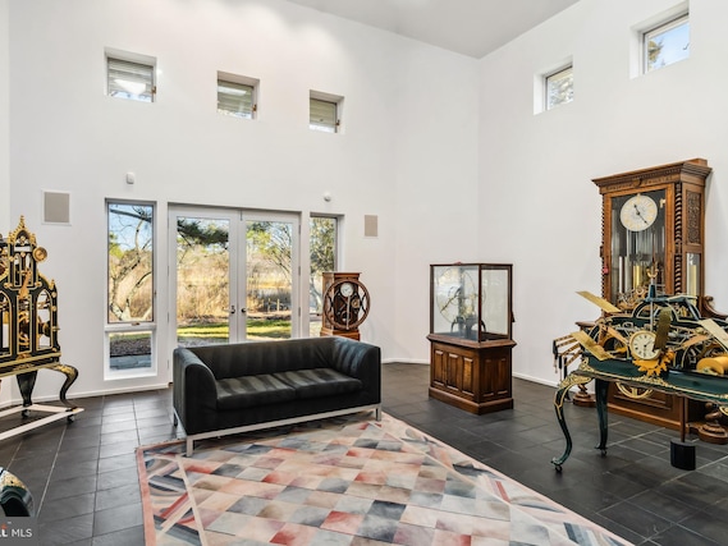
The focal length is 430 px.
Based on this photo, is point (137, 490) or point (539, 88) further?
point (539, 88)

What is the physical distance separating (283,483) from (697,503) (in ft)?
8.96

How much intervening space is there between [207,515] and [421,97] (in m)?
6.67

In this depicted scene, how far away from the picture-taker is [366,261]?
7017 mm

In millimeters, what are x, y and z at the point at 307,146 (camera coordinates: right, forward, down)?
(-843, 6497, -1894)

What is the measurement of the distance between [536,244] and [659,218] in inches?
75.6

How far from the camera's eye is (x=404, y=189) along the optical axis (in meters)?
7.26

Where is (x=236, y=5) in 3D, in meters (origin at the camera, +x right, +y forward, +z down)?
(-1.75, 5.92, -3.65)

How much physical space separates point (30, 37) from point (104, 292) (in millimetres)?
2981

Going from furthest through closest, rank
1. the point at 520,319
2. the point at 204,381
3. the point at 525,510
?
the point at 520,319 > the point at 204,381 > the point at 525,510

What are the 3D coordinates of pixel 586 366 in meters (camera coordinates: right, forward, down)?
(1.69, 3.32, 0.71)

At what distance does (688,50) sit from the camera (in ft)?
15.2

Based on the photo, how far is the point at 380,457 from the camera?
137 inches

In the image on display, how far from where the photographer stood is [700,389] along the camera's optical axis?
8.75 feet

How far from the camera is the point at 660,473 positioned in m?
3.26

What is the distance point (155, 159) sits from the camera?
550 cm

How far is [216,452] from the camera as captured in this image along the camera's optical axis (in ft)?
11.6

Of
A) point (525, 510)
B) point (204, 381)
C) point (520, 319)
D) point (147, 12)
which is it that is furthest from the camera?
point (520, 319)

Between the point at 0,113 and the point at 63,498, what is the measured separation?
4195 millimetres

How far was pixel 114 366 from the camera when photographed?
18.0 feet

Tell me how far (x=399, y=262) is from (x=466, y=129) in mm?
2481

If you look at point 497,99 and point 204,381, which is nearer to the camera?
point 204,381

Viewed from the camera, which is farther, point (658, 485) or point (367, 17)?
point (367, 17)
